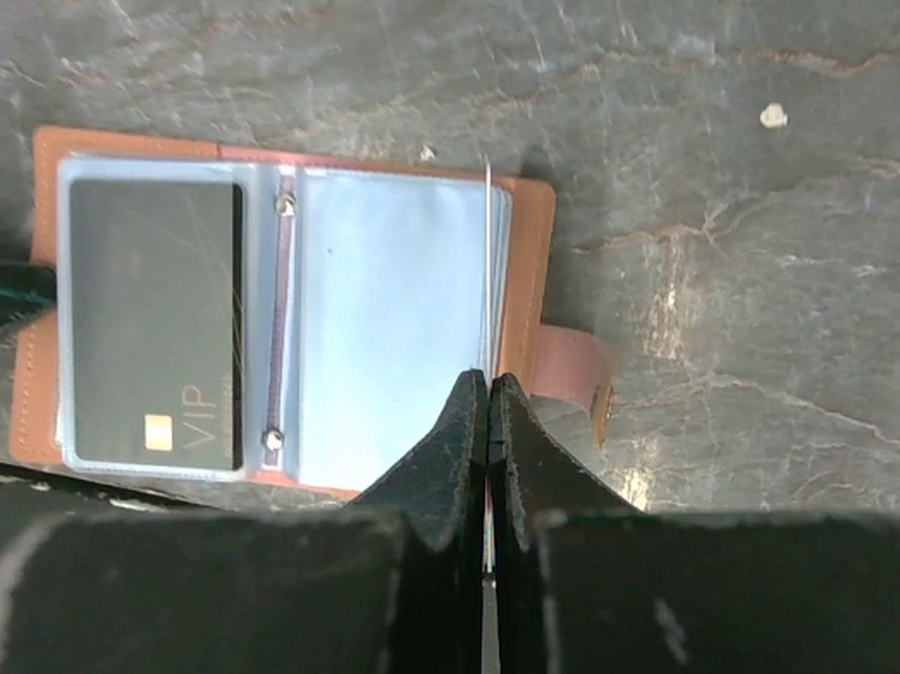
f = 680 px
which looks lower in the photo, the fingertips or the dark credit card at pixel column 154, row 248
The fingertips.
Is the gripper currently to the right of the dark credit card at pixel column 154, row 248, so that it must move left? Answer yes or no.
Yes.
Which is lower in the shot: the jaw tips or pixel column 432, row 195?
The jaw tips.
